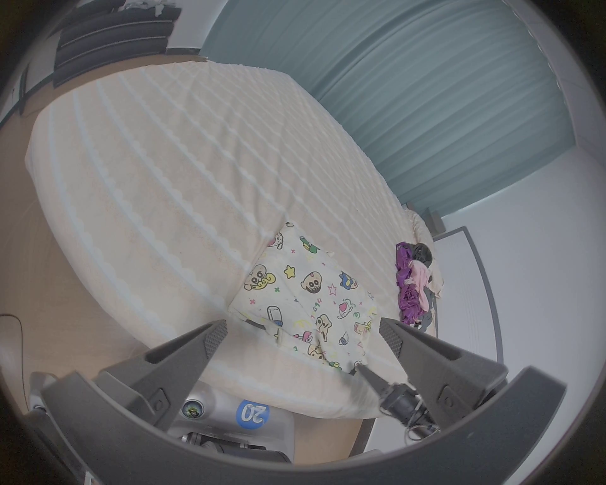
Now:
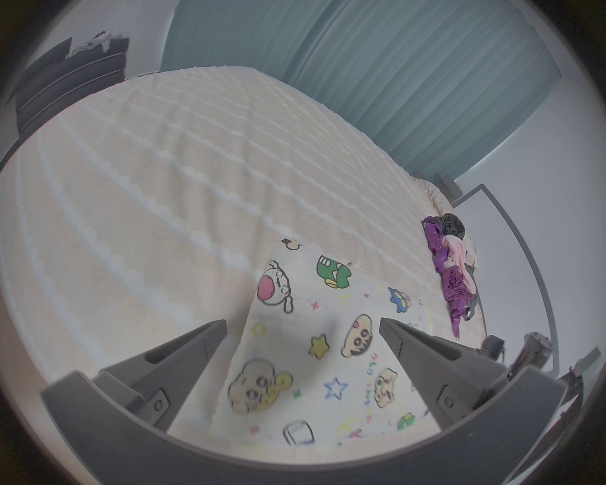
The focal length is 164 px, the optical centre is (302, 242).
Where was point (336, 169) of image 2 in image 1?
[336, 189]
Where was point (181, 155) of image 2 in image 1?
[238, 158]
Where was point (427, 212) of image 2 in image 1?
[405, 238]
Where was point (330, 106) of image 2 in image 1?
[348, 127]
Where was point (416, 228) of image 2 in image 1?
[389, 248]
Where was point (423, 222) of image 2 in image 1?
[398, 245]
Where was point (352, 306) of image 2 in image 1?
[325, 274]
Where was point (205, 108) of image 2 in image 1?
[253, 118]
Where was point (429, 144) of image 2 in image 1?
[426, 180]
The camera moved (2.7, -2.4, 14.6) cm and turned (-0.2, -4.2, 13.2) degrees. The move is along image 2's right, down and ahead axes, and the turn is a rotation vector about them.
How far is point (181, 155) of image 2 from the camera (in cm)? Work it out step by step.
Match in image 1: (238, 158)
Lens distortion: too large to triangulate
Depth ~ 20.1 cm
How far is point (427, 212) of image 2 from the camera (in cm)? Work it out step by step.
Match in image 1: (405, 238)
Lens distortion: too large to triangulate
Depth ~ 74.7 cm
